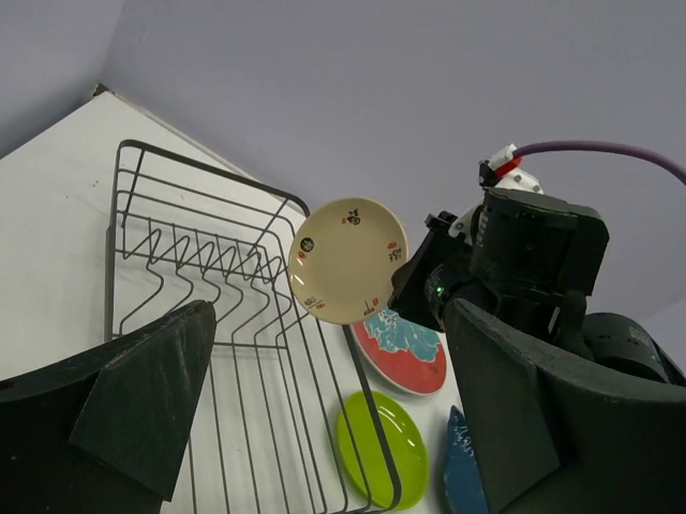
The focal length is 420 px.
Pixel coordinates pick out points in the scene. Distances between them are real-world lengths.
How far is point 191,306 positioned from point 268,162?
667 millimetres

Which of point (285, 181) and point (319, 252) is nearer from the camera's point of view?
point (319, 252)

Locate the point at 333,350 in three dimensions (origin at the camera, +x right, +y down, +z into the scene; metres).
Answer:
(-0.018, 0.127, 0.606)

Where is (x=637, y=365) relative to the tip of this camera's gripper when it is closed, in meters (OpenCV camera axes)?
(0.164, 0.040, 0.076)

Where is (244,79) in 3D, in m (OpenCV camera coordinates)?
(-0.163, -0.295, 0.671)

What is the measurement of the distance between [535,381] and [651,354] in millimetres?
214

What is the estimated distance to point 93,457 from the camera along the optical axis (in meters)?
0.080

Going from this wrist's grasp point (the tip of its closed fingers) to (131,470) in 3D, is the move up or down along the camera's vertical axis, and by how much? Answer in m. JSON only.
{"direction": "down", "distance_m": 0.030}

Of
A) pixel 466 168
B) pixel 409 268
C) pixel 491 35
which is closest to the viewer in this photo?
pixel 409 268

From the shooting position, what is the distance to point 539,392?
0.080 m

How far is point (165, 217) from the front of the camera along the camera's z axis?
564 mm

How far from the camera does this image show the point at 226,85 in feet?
2.225

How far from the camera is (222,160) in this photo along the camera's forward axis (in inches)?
29.55

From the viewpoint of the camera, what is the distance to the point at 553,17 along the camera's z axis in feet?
1.912

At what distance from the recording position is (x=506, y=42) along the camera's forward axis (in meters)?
0.609

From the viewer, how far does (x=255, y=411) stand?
46.5cm

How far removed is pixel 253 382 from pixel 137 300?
0.159m

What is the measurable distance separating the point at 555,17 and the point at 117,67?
670 millimetres

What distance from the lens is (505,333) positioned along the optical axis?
0.350ft

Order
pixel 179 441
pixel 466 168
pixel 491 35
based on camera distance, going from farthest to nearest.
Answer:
1. pixel 466 168
2. pixel 491 35
3. pixel 179 441

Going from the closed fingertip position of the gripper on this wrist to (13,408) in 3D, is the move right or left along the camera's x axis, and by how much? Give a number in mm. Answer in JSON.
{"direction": "left", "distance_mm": 43}

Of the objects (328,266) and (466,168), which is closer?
(328,266)

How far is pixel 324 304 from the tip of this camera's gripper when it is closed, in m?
0.339

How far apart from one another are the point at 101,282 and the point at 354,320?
0.278 meters

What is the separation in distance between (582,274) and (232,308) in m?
0.413

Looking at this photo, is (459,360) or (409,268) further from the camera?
(409,268)

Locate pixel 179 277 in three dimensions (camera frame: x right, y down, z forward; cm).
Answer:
(-20.6, 1.8, 51.7)
